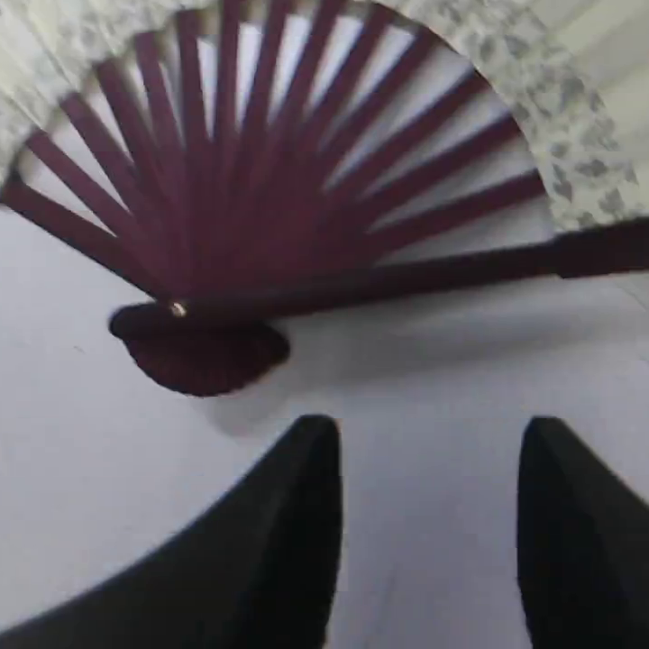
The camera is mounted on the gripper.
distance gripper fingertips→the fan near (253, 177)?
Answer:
Approximately 172 mm.
